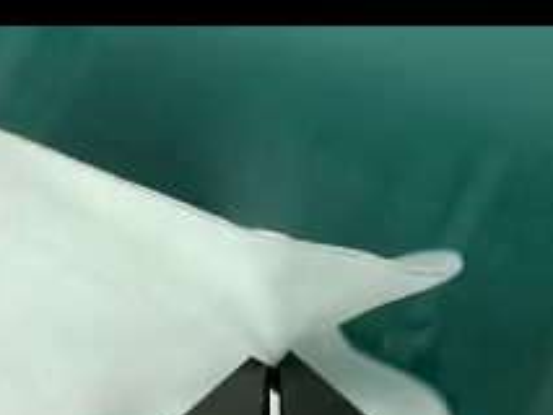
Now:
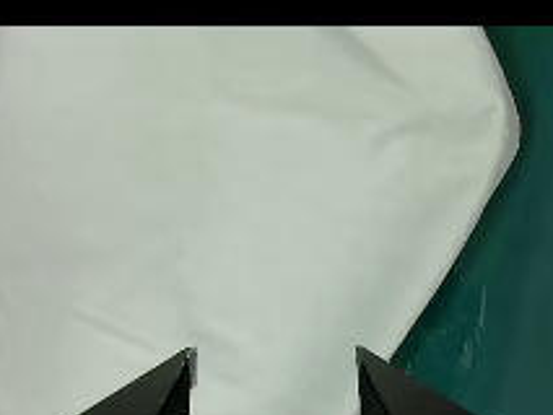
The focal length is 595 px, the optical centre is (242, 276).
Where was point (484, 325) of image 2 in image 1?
out of view
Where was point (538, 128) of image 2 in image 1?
out of view
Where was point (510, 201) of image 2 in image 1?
out of view
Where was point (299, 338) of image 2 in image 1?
out of view
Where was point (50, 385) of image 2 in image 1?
out of view
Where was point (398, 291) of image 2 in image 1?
out of view
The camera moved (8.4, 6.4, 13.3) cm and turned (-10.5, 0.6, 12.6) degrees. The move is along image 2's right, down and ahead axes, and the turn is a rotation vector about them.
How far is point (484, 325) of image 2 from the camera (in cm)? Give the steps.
Same point in image 1: out of view, so can't triangulate
Depth ≈ 32.2 cm
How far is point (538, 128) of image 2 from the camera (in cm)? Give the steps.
Same point in image 1: out of view, so can't triangulate
Depth ≈ 29.5 cm
